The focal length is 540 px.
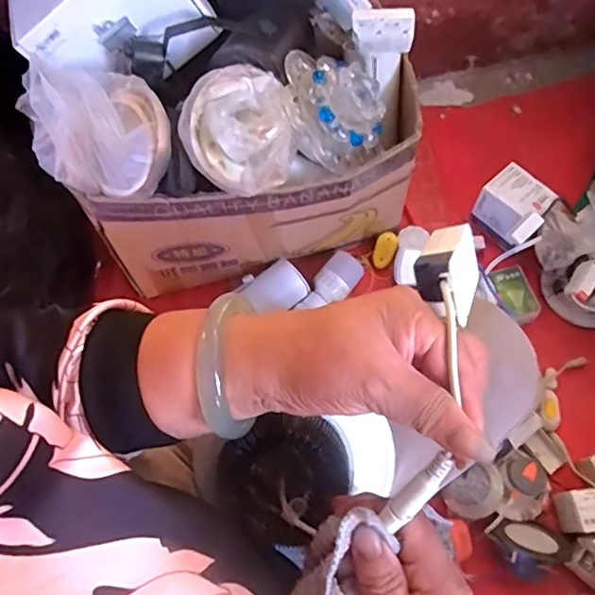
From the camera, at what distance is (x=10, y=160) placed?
716 millimetres

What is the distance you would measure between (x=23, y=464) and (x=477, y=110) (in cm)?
102.4

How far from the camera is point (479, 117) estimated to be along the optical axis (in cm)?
101.0

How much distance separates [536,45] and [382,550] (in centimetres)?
103.1

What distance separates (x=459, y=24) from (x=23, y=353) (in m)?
0.90

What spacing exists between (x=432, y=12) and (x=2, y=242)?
74.7 centimetres

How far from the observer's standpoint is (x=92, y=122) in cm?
56.6

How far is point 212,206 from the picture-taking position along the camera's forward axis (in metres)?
0.67

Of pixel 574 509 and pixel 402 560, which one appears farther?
pixel 574 509

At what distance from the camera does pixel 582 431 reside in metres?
0.82

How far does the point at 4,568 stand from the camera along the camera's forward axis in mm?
181

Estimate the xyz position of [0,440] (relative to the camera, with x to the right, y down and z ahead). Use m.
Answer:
(-0.095, 0.046, 0.173)

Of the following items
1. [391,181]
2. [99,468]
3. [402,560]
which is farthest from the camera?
[391,181]

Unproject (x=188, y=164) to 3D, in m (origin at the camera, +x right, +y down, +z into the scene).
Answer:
(-0.122, -0.149, 0.608)

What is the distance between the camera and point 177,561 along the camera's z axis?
221 mm

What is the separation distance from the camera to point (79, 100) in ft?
1.82

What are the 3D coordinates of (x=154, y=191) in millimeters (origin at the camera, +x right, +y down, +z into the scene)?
(-165, -123, 626)

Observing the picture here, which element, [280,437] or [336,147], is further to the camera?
[336,147]

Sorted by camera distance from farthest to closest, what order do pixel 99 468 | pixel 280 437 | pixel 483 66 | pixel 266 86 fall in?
pixel 483 66 > pixel 266 86 > pixel 280 437 > pixel 99 468

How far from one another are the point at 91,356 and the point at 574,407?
0.78m

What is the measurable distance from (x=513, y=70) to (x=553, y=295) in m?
0.45

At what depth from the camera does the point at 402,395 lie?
0.23 metres

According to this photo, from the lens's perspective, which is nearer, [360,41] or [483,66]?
[360,41]
